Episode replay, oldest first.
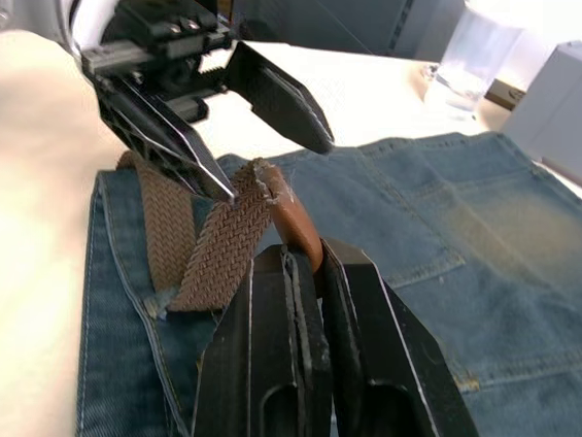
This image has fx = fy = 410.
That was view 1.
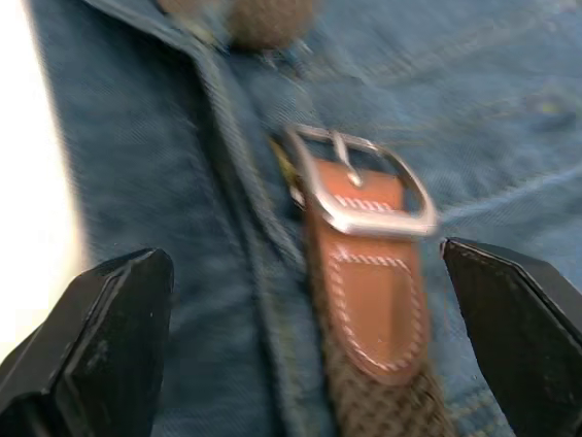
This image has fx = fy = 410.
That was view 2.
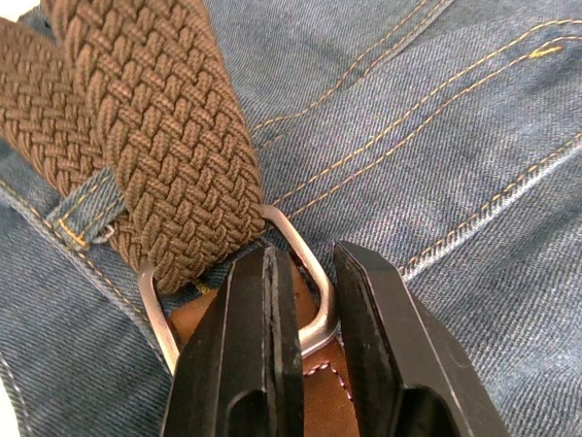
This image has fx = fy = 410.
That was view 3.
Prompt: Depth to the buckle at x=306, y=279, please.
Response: 9.8 cm.

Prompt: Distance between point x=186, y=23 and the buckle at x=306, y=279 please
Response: Looks like 6.1 cm.

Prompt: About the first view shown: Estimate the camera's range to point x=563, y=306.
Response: It's about 31.0 cm away.

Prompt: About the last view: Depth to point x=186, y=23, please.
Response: Depth: 7.8 cm.

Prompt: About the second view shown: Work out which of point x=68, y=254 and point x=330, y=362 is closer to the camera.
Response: Point x=330, y=362, by the look of it.

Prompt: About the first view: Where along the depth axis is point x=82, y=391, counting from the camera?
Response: I'd estimate 18.7 cm.

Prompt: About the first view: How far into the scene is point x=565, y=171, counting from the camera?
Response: Estimated at 51.2 cm.

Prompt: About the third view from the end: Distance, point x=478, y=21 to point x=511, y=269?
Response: Straight line: 33.2 cm.

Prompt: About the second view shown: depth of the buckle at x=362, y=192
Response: I'd say 11.3 cm.

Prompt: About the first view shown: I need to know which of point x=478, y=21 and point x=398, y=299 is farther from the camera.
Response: Point x=478, y=21 lies farther out.

